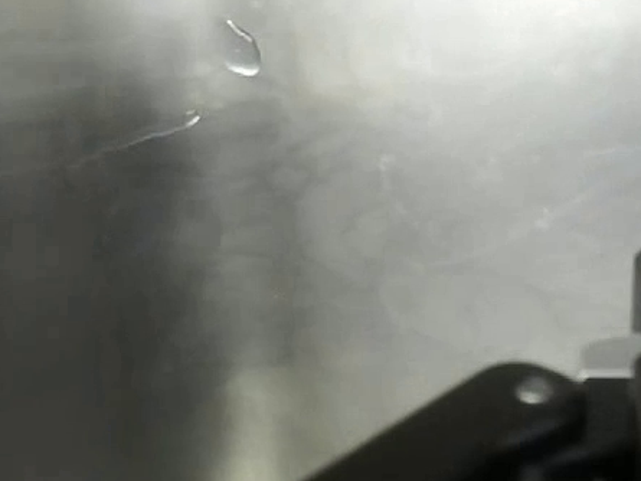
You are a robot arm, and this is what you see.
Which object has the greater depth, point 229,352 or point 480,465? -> Point 229,352.
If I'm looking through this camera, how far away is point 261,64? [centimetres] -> 40.0 cm.
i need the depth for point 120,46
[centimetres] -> 39.8 cm.
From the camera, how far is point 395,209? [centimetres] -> 39.5 cm.
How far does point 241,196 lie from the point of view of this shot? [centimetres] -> 41.6 cm.
